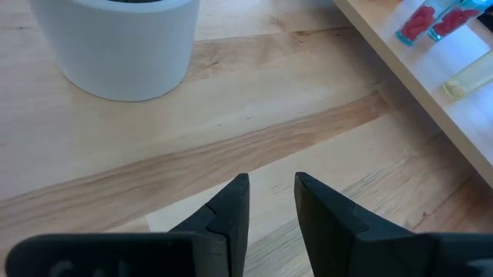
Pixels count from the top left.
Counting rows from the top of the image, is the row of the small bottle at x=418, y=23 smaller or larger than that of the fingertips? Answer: The row number is smaller for the small bottle at x=418, y=23.
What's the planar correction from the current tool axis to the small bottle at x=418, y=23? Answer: It's 156 mm right and 82 mm up in the gripper's frame.
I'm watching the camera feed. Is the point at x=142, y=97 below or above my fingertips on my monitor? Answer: In the image, the point at x=142, y=97 is above the fingertips.
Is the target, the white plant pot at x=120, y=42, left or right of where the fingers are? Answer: Left, I think.
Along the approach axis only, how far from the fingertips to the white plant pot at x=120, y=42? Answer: Approximately 42 mm.
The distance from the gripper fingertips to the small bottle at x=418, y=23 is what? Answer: Around 246 mm to the small bottle at x=418, y=23.
